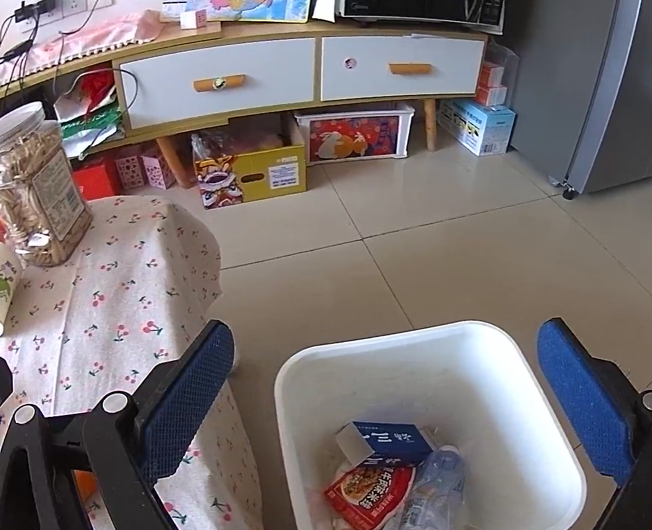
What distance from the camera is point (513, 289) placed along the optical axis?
709mm

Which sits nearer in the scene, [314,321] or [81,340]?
[81,340]

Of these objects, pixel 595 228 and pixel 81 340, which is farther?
pixel 595 228

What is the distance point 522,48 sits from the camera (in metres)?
0.89

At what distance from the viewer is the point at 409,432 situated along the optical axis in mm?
452

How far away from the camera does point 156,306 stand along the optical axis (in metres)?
0.30

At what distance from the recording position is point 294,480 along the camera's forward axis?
24.5 centimetres

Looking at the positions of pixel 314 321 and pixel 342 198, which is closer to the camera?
pixel 314 321

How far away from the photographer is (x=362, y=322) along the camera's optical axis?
672mm

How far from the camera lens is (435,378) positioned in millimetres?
389

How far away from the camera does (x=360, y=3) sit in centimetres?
68.1

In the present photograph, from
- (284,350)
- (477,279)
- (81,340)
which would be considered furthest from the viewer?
(477,279)

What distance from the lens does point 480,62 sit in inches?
35.05

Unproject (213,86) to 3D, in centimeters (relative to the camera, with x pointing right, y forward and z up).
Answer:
(-27.3, 76.6, 39.5)

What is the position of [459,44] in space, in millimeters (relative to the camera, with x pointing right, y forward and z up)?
(344, 835, 592)

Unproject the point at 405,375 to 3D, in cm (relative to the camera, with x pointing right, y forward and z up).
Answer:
(8.0, 37.5, -11.7)

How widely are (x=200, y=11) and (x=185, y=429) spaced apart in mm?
946

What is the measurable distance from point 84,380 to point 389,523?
36.7 cm

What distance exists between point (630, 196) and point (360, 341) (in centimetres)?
119.0

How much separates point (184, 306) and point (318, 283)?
43.0 cm

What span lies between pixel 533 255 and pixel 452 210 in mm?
238

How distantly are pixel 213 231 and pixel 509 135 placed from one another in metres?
0.96

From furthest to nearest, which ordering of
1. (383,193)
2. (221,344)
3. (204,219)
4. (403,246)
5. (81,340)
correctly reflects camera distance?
(383,193) > (204,219) > (403,246) > (81,340) > (221,344)
